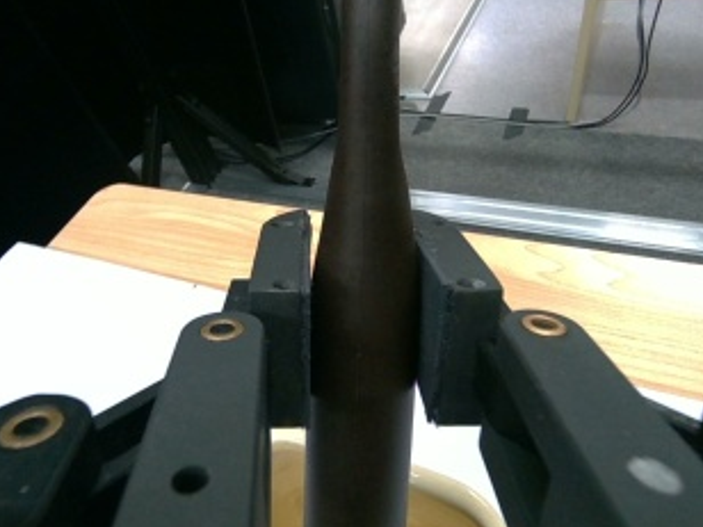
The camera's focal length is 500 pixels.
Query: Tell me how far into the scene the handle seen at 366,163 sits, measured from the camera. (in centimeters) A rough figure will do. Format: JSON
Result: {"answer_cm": 9}
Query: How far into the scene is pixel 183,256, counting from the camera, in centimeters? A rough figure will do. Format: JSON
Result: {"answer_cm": 39}
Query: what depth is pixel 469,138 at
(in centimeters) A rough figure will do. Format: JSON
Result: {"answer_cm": 144}
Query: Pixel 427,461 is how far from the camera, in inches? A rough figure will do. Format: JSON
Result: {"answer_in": 9}
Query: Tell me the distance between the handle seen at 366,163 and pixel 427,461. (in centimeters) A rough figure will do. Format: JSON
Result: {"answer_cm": 19}
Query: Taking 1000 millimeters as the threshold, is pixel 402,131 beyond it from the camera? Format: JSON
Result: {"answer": true}
